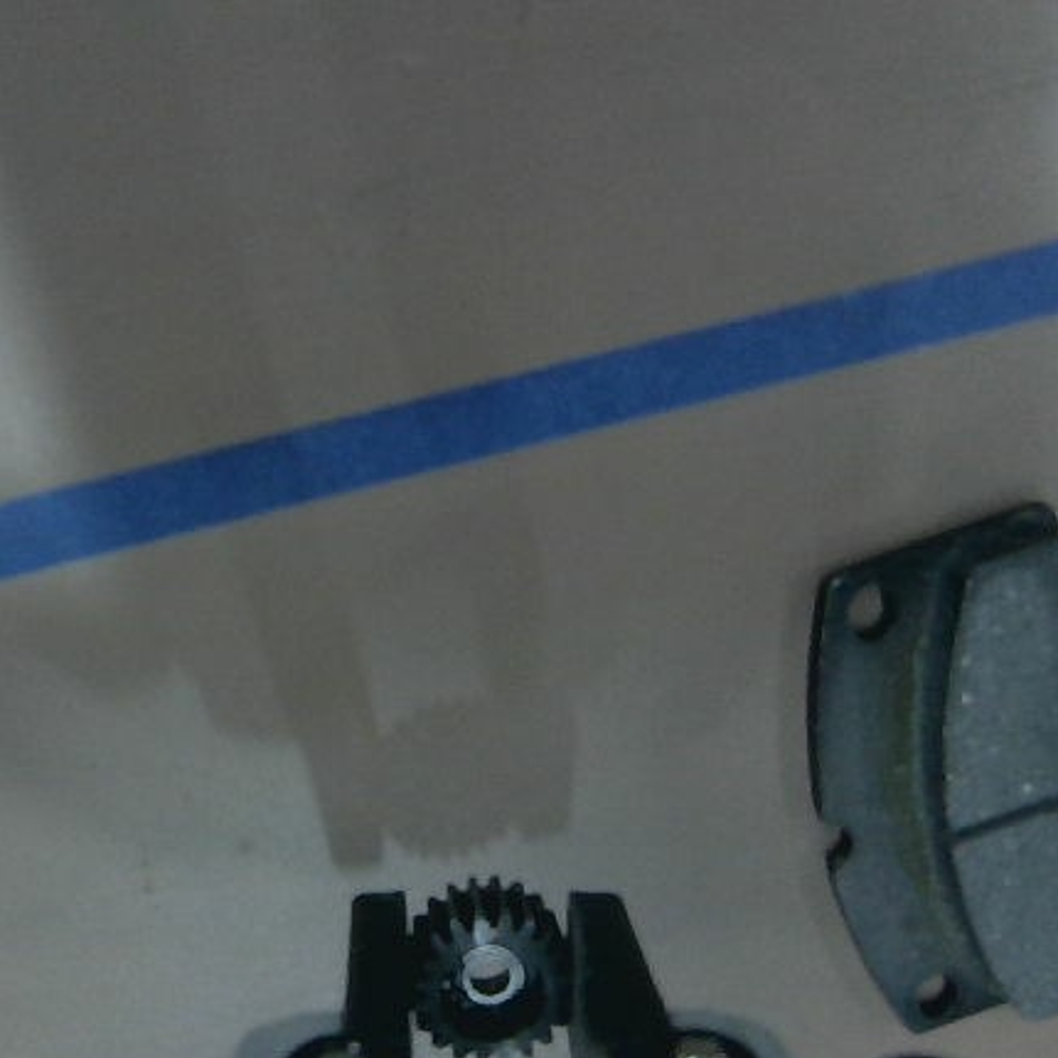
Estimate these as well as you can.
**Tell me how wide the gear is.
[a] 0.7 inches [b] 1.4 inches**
a

